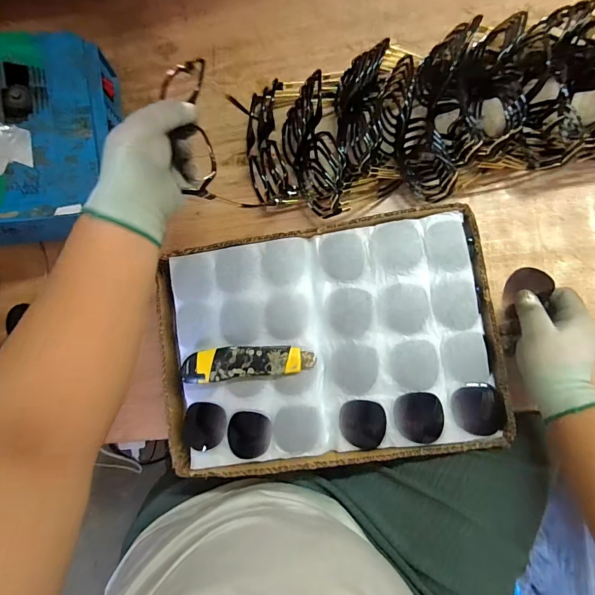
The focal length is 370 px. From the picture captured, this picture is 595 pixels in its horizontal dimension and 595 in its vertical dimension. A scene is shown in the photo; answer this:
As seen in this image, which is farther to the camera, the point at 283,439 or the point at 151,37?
the point at 151,37

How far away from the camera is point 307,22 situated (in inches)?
20.51

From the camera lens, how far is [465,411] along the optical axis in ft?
1.537

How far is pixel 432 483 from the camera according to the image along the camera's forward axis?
43.4cm

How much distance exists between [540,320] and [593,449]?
5.00 inches

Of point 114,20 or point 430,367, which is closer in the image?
point 430,367

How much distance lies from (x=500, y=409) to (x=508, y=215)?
239 mm

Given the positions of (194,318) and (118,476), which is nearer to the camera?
(194,318)

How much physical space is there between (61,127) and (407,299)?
0.462 meters

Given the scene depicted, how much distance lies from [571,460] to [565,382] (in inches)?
2.90

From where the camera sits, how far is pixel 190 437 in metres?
0.485

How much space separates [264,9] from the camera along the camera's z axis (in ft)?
1.741

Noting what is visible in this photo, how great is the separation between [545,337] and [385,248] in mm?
191

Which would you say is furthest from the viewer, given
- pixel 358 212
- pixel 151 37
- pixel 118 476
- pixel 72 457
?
pixel 118 476

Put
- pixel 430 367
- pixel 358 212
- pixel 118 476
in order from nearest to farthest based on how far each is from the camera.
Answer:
pixel 430 367
pixel 358 212
pixel 118 476

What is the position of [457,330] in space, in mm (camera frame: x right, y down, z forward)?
(186, 38, 432)

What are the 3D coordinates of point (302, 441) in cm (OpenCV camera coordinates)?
(0.6, 17.5, 45.2)

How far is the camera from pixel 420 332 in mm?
436

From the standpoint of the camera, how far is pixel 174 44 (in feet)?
1.799

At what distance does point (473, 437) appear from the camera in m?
0.429

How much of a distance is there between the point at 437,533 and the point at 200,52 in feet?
2.272

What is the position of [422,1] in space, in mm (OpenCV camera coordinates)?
(167, -396, 498)

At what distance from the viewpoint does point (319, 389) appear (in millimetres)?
458
